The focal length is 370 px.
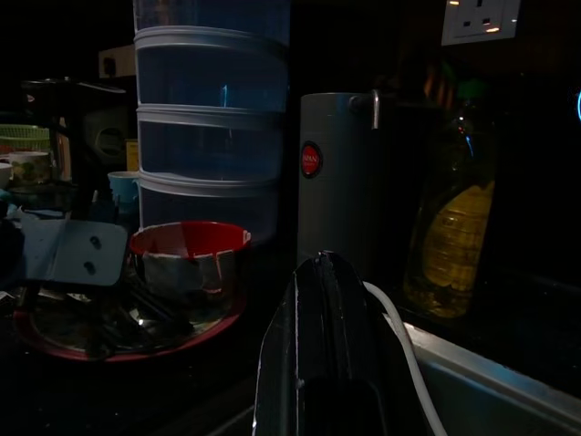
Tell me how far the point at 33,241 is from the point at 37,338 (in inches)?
3.27

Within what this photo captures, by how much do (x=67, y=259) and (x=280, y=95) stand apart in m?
0.407

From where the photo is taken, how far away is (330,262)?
0.311 ft

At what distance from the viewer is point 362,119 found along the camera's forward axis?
1.385ft

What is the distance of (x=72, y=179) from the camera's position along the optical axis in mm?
845

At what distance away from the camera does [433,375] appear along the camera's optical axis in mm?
381

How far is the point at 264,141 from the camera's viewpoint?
22.56 inches

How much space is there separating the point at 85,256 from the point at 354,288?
0.256 m

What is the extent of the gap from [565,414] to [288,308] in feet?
1.221

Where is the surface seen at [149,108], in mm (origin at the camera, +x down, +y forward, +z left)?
(-162, 531, 208)

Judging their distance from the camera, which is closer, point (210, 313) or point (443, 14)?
point (210, 313)

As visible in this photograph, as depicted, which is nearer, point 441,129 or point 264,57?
point 441,129

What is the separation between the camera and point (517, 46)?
1.291 ft

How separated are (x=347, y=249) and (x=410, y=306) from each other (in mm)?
103

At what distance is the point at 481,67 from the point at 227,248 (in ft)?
1.191

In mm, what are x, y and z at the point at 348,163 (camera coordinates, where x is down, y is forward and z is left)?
(-66, 437, -71)

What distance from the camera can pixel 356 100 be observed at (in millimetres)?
408

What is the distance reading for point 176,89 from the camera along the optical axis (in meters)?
0.544

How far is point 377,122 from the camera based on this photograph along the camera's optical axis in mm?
321

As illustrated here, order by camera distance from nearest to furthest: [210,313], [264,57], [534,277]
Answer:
[210,313]
[534,277]
[264,57]

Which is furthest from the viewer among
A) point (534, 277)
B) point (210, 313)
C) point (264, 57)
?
point (264, 57)

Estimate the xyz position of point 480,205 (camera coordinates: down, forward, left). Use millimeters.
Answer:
(-13, 387, -204)
